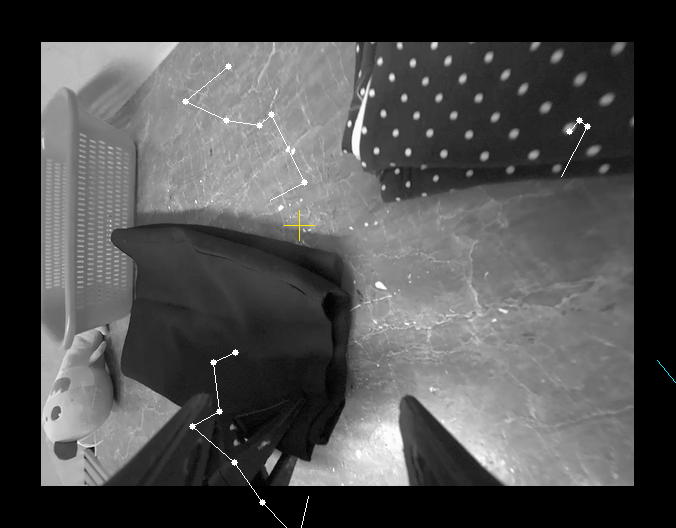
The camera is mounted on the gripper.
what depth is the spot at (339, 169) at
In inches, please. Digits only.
8.5
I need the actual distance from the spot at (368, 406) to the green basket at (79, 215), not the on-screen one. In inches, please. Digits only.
17.6
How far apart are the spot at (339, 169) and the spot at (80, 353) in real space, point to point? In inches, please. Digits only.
23.8
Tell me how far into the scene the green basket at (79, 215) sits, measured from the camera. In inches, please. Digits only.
12.4
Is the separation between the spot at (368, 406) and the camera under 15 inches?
yep
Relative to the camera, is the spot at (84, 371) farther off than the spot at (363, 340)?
yep
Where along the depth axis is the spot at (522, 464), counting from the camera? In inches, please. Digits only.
6.3
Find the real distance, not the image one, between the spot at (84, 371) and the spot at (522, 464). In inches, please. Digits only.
25.3
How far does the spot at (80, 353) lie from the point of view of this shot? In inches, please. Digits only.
17.0
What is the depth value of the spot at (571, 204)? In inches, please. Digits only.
5.9
